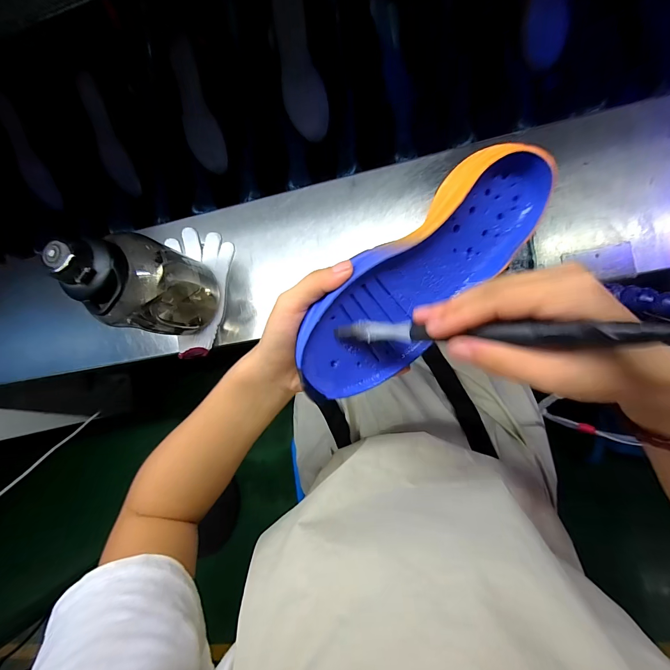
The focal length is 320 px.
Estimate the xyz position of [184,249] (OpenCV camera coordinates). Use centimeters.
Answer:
(-26.9, -15.2, 57.7)

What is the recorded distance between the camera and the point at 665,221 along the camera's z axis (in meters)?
0.440

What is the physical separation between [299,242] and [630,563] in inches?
28.09

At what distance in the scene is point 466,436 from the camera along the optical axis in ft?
1.241

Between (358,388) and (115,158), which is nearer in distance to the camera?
(358,388)

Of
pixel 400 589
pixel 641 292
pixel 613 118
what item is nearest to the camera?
pixel 400 589

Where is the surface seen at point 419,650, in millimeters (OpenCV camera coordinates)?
(35, 132, 135)

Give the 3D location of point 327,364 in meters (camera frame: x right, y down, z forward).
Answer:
(-0.005, 0.021, 0.236)

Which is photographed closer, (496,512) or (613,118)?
(496,512)

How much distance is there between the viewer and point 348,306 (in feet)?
0.774

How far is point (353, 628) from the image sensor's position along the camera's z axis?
14.9cm

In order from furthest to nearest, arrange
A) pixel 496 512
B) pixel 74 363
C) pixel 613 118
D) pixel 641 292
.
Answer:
pixel 74 363, pixel 613 118, pixel 641 292, pixel 496 512

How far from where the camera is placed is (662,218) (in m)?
0.441

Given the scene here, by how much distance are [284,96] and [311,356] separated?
56.1cm

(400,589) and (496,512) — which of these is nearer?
(400,589)

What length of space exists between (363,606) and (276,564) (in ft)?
0.221

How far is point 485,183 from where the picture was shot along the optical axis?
0.825ft

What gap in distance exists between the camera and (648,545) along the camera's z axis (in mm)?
474

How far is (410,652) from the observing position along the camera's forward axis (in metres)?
0.135

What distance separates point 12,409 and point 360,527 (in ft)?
3.683

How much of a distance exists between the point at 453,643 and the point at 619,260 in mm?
512

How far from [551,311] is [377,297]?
11.7 cm

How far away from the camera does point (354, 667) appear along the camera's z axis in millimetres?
134
